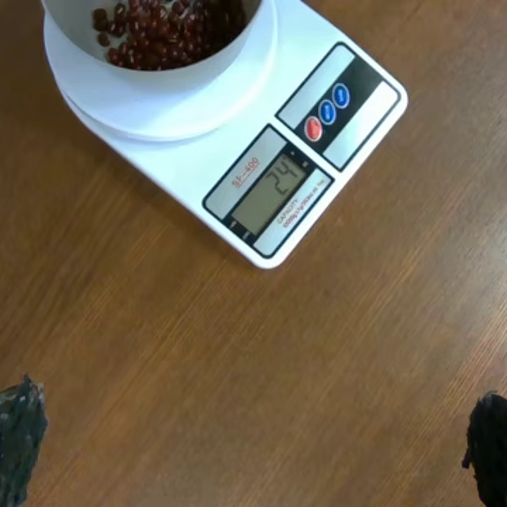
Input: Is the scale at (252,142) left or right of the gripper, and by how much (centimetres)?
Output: left 0.7 centimeters
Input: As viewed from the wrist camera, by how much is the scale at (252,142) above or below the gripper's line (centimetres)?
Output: up 0.9 centimeters
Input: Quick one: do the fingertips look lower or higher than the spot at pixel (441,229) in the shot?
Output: lower
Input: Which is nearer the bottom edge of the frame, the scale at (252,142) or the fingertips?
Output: the fingertips
